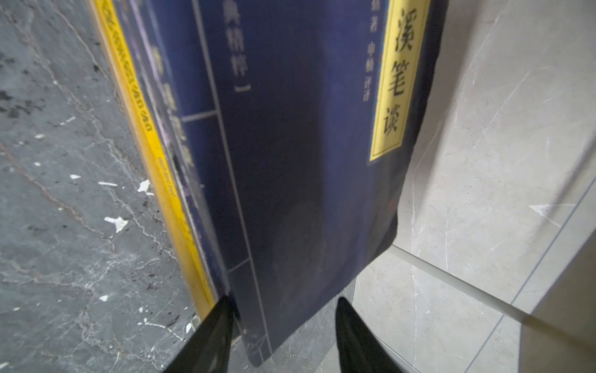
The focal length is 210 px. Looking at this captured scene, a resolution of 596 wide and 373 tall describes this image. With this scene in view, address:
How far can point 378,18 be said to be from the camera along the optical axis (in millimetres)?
75

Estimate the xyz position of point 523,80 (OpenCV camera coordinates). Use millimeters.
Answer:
(268, -112, 236)

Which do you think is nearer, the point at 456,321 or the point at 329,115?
the point at 329,115

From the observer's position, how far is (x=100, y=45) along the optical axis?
0.310ft

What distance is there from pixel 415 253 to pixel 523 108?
9.92 inches

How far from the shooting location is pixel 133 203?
12.3cm

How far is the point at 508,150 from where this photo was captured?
0.862 ft

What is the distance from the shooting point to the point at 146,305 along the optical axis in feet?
0.49

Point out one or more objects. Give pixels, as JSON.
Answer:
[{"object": "navy book", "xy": [290, 161]}]

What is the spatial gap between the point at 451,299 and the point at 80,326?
499 mm

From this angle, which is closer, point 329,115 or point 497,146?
point 329,115

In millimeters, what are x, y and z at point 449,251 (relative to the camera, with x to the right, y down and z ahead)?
(272, 101, 349)

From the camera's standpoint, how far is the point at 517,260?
0.29m

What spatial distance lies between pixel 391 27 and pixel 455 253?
0.39 meters

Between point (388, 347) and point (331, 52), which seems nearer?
point (331, 52)

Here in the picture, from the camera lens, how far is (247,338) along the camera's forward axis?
3.87 inches

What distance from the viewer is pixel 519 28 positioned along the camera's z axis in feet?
0.74

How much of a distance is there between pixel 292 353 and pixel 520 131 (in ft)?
1.45
